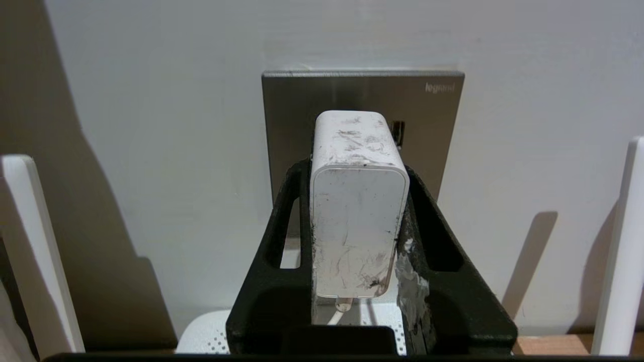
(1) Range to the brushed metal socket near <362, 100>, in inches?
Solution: 5.5
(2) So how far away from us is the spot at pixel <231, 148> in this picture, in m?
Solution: 0.159
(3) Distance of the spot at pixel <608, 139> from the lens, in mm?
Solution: 162
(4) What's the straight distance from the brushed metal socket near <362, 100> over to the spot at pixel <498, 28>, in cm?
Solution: 6.5
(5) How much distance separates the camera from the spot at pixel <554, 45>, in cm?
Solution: 14.1
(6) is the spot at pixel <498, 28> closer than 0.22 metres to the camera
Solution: Yep.
